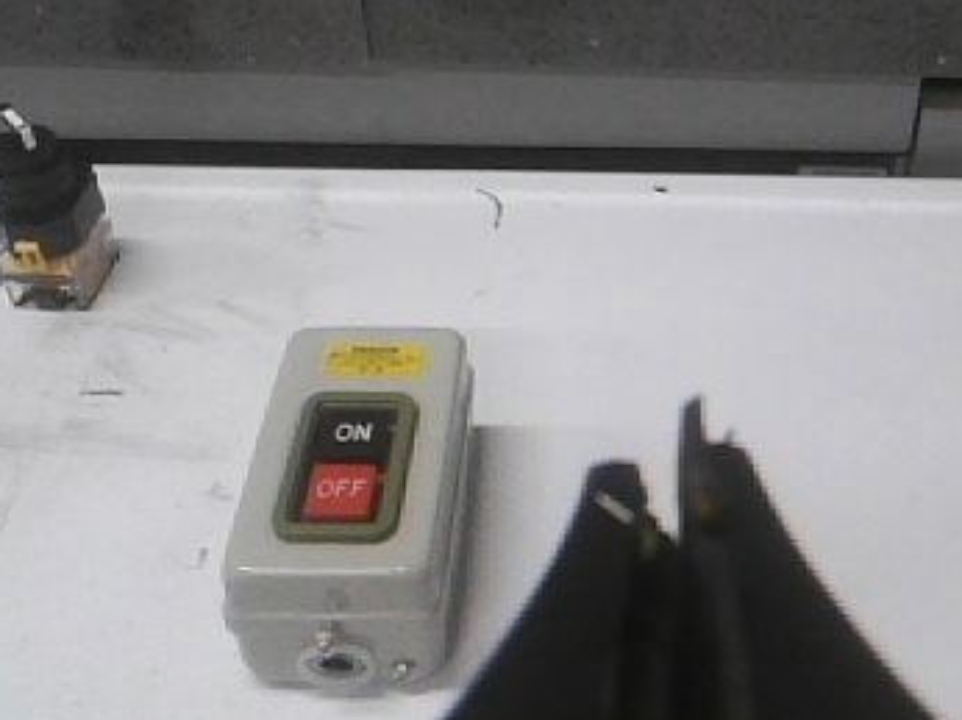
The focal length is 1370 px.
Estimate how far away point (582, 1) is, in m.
0.523
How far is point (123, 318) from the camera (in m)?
0.504
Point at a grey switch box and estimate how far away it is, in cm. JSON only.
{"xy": [343, 551], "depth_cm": 36.0}
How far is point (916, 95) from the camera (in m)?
0.569
